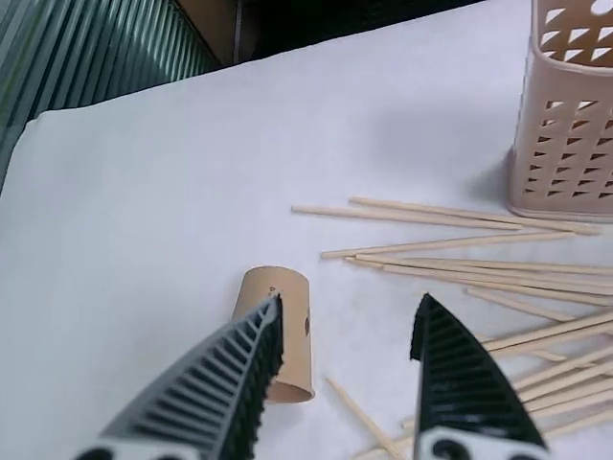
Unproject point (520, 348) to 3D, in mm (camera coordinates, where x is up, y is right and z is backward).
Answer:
(-81, 146, -297)

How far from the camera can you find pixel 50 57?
0.683 m

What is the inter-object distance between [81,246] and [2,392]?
6.08 inches

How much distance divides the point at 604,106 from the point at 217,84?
0.402 meters

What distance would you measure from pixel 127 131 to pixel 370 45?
299mm

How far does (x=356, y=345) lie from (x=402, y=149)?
0.597ft

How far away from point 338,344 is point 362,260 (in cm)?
7.1

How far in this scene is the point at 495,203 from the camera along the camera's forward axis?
1.140 feet

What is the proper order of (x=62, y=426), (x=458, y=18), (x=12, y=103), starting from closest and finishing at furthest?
(x=62, y=426) < (x=458, y=18) < (x=12, y=103)

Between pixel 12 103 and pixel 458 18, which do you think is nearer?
pixel 458 18

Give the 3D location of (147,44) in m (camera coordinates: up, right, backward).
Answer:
(0.386, -0.332, -0.909)

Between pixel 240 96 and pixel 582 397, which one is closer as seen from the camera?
pixel 582 397

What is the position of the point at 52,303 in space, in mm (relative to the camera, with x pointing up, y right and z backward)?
(-75, -257, -439)

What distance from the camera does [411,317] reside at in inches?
12.90

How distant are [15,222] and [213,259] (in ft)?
0.907

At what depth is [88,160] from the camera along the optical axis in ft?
1.702

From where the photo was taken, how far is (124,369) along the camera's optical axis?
1.250 feet

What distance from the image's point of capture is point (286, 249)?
386mm

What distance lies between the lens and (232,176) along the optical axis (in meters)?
0.443

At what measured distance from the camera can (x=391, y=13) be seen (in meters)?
0.702

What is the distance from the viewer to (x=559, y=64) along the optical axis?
0.679 feet

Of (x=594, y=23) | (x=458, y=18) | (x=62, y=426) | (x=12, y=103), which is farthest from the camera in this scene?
(x=12, y=103)

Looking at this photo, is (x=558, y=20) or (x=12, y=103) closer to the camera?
(x=558, y=20)
